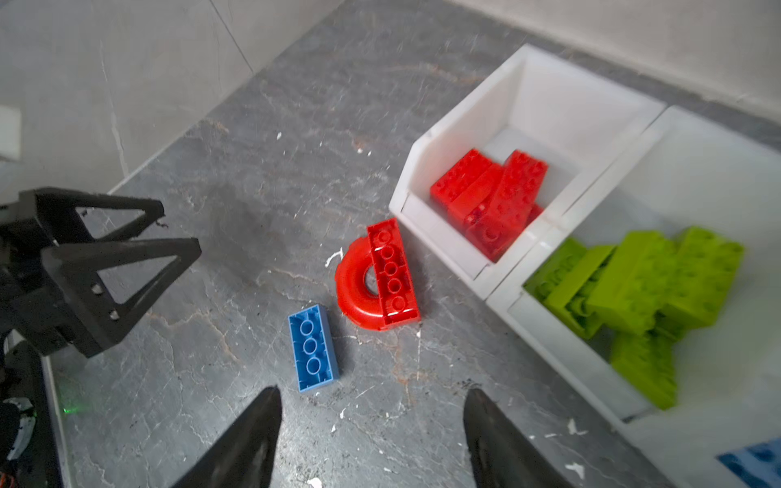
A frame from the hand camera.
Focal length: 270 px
To reach the containers at (443, 249), the blue brick at (312, 349) would have to move horizontally in the image, toward the right.
Toward the blue brick at (312, 349), the containers at (443, 249) must move in the image in this vertical direction: down.
